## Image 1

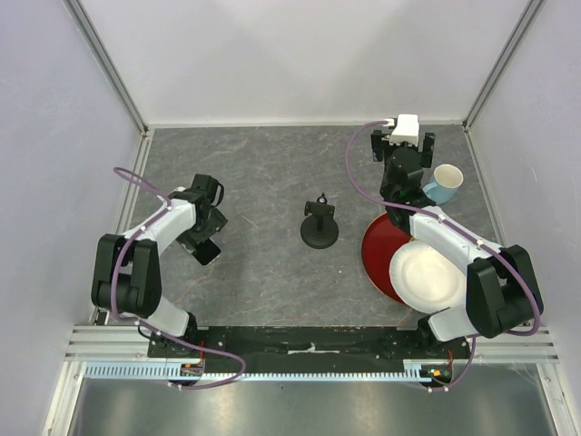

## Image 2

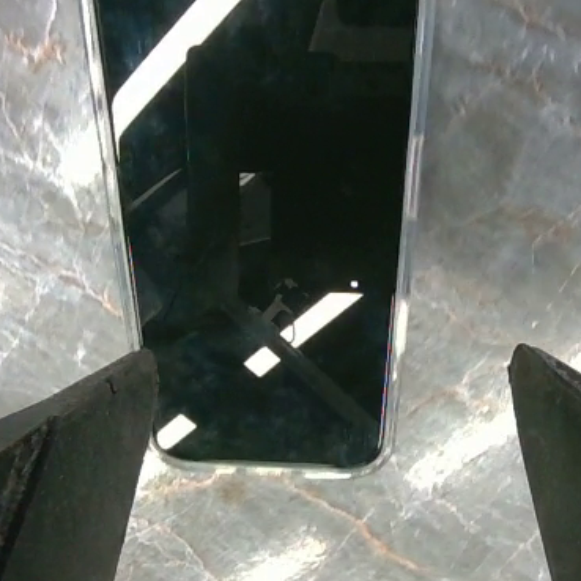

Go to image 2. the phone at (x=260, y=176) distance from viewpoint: 15.6 centimeters.
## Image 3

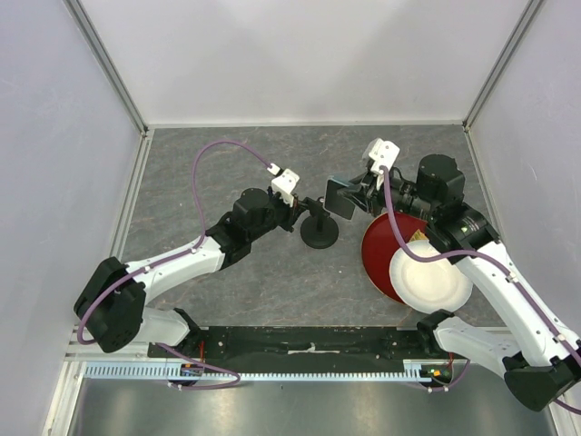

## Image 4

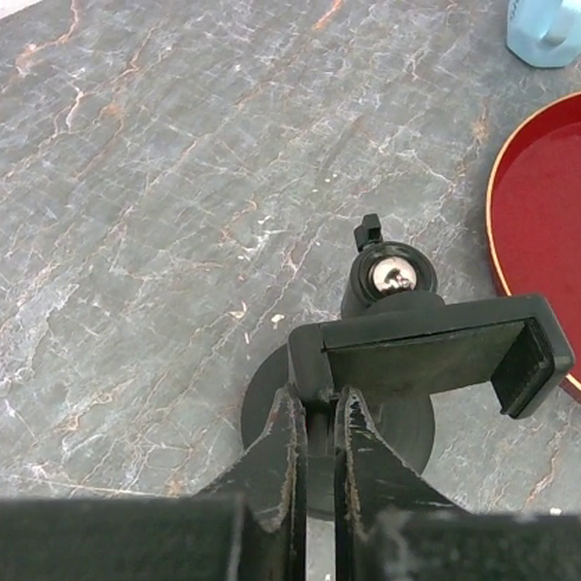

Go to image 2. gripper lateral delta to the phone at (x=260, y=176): Left 1.8 centimeters.
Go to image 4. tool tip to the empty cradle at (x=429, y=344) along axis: 0.7 centimeters.
